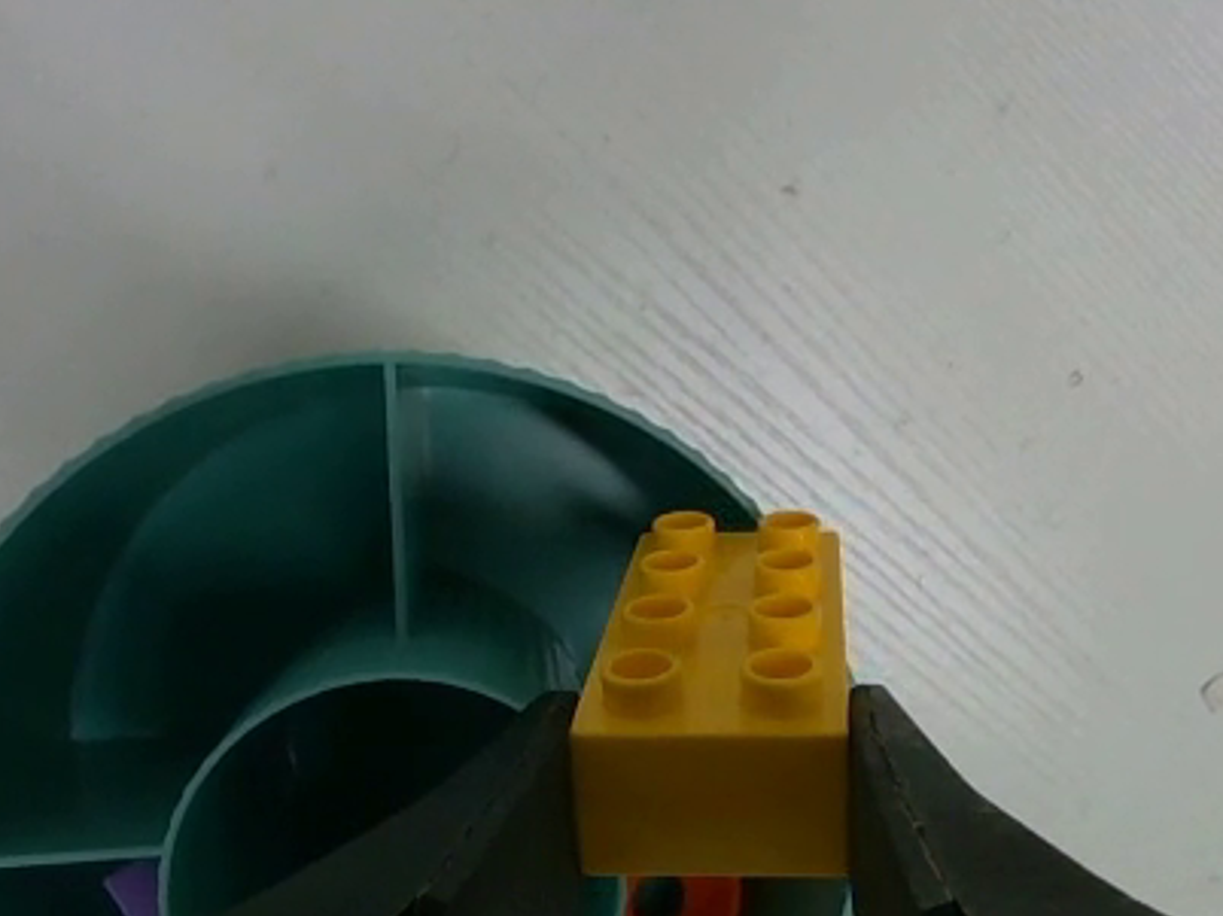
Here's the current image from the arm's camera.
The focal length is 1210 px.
Question: To bring the round teal plastic divided dish @ (x=272, y=610) to the small orange-yellow square plastic brick @ (x=710, y=731), is the motion to the right or to the left in the image?
A. left
B. right
Answer: B.

Question: Hey, can you tell me if the small orange-yellow square plastic brick @ (x=710, y=731) is narrower than 58 millimetres?
A. Yes
B. No
Answer: A.

Question: From where the camera sits, is the round teal plastic divided dish @ (x=272, y=610) farther or closer than the small orange-yellow square plastic brick @ (x=710, y=731)?
A. closer
B. farther
Answer: B.

